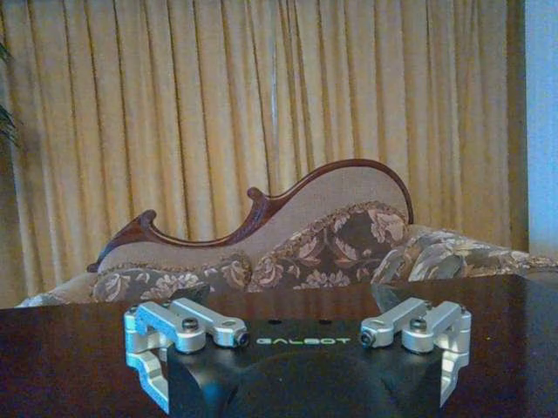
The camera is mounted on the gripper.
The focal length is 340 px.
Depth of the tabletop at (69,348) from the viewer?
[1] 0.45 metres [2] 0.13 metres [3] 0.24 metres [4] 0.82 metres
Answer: [1] 0.45 metres
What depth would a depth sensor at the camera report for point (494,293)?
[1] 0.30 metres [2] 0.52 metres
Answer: [2] 0.52 metres
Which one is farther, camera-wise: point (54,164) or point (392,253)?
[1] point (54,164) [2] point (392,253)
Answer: [1] point (54,164)
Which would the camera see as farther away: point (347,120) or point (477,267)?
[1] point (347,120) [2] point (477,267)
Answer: [1] point (347,120)
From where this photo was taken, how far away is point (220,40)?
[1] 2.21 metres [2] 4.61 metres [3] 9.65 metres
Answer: [1] 2.21 metres
